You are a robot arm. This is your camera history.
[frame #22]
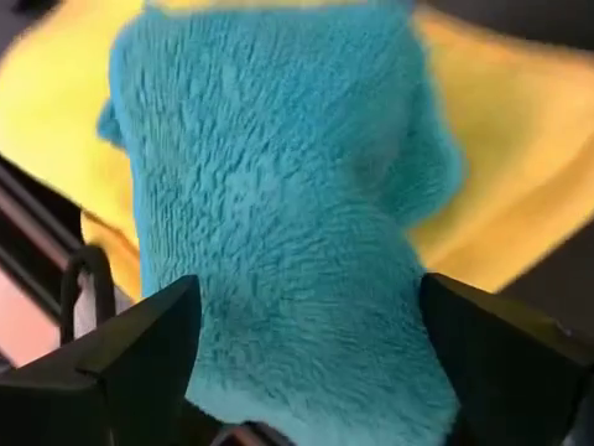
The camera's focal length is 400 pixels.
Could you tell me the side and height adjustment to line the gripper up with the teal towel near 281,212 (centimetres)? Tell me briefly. 0.7cm left and 2.1cm up.
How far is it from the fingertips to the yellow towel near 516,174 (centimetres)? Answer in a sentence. It measures 8.5cm.
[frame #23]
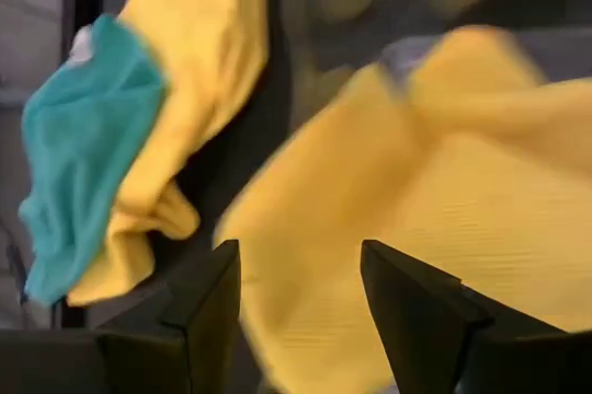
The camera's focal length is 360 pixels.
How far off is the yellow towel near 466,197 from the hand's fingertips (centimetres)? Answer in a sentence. The gap is 10.4cm.
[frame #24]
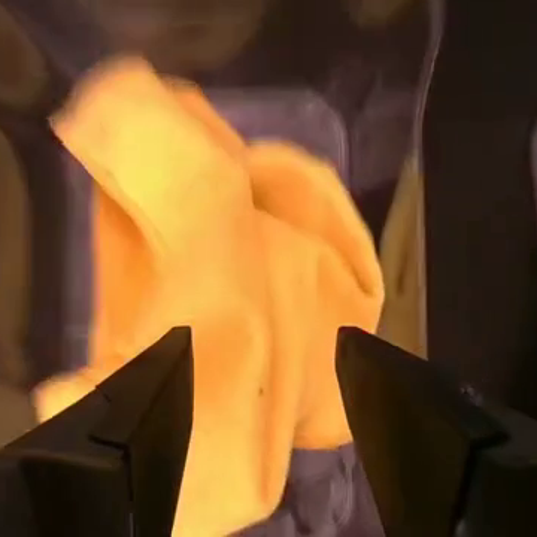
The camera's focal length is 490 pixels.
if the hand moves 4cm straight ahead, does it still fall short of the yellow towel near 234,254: Yep.
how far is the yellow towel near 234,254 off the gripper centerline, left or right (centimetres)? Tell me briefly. Roughly 0.6cm left for the yellow towel near 234,254.
